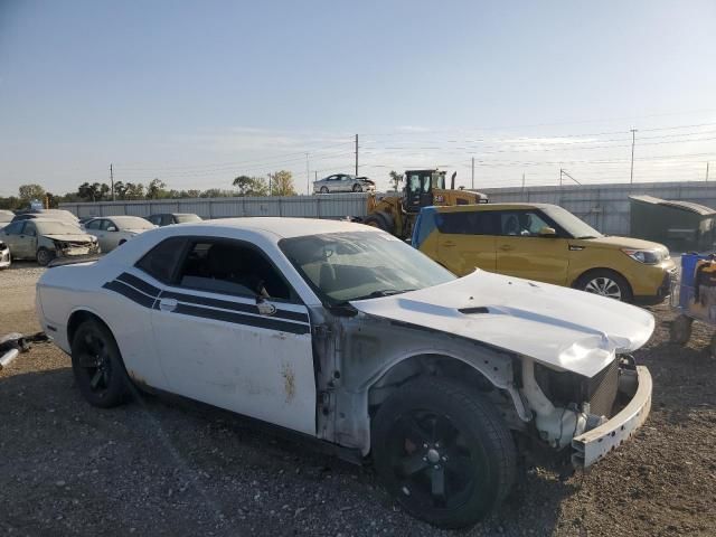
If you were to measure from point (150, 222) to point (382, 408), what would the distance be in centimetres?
2011

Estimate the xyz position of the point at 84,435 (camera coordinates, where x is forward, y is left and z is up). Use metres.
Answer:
(4.08, 2.05, -1.25)

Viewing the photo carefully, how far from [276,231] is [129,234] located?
1557cm

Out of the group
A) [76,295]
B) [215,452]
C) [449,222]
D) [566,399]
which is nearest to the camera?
[566,399]

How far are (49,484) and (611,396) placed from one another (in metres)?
3.51

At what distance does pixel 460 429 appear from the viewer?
2.73m

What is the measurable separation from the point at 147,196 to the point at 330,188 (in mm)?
39714

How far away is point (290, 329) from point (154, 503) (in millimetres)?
1267

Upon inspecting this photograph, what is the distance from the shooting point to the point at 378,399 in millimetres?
3150

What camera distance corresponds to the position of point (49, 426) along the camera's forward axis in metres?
4.25

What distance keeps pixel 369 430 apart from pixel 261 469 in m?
0.92

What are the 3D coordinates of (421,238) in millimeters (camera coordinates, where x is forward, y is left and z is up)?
(9602, -1115, 523)

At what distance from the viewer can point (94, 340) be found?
4.57 m

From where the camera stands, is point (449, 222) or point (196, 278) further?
point (449, 222)

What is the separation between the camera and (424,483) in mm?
2936

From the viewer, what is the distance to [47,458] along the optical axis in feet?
12.2

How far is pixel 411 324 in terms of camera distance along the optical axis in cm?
289

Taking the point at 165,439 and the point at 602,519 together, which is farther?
the point at 165,439

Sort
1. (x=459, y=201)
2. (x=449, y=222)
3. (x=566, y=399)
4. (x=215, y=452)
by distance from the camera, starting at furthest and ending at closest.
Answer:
(x=459, y=201) → (x=449, y=222) → (x=215, y=452) → (x=566, y=399)

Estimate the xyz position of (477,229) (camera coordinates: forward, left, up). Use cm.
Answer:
(920, -201, 65)

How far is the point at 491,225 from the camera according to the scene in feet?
29.8

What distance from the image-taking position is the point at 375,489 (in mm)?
3297
